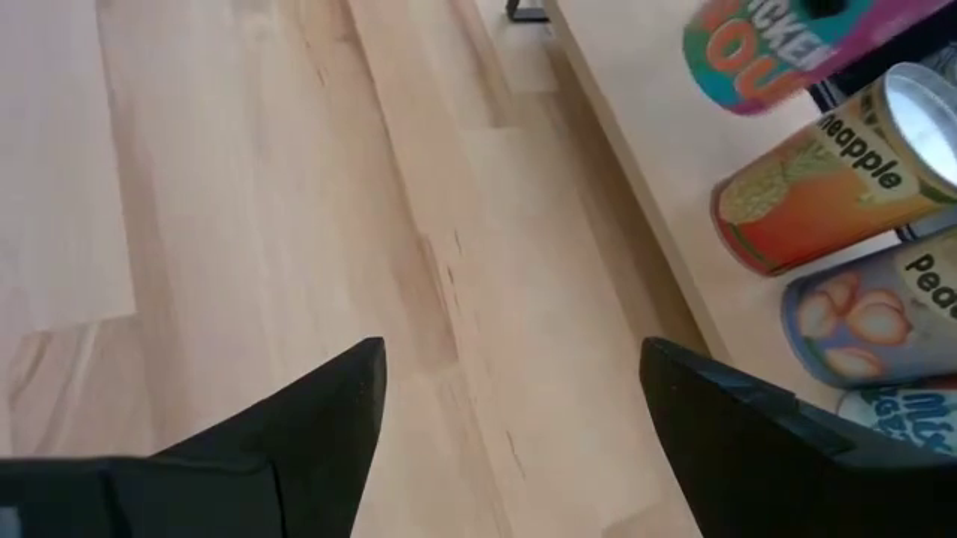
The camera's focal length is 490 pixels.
How much further along its pointing direction must the tool tip go to reach the level of the pineapple can at (859, 177) in centimetres? Round it. Reply in plain English. Answer: The forward distance from the fingertips along the gripper's pointing direction to the pineapple can at (859, 177) is 12 cm.
Does aligning the hand with the pineapple can at (859, 177) involve moving right? Write 1 for yes and 0 for no. Answer: 1
Is the pale wooden board at (65, 262) rightward of where the gripper currently is? Write 1 for yes and 0 for no. Answer: 0
In the gripper's own coordinates, how far up or down is the pineapple can at (859, 177) from its approach axis in centimetres? Round it. Reply in plain English. Answer: In the wrist view, the vertical jog that puts the tool tip in line with the pineapple can at (859, 177) is 2 cm up.
